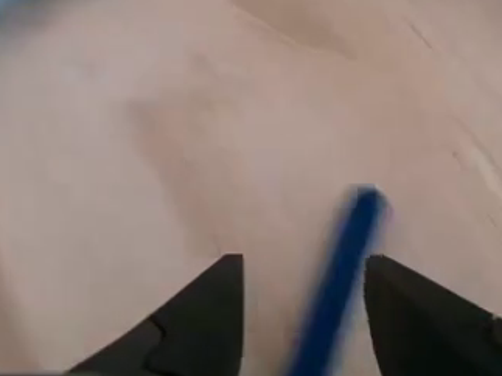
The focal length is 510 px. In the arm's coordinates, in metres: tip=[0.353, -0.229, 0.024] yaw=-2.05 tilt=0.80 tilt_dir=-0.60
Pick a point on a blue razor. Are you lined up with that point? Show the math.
Blue razor: pixel (322, 316)
Where the gripper would land if it went straight down: (289, 308)
Gap right in the picture ≈ 0.008 m
Gap up in the picture ≈ -0.003 m
Picture right, in the arm's axes = (cos(yaw), sin(yaw)) = (cos(-2.05), sin(-2.05)) = (-0.461, -0.887)
Picture up, in the arm's axes = (-sin(yaw), cos(yaw)) = (0.887, -0.461)
Move = gap right × picture right + gap up × picture up = 0.008 × (-0.461, -0.887) + (-0.003) × (0.887, -0.461) = (-0.006, -0.006) m
Goal = tip + move = (0.353, -0.229) + (-0.006, -0.006) = (0.347, -0.235) m
Length of the move = √((-0.006)² + (-0.006)²) = 0.008 m
Lined up (within 0.02 m)? 0.008 < 0.02, so yes
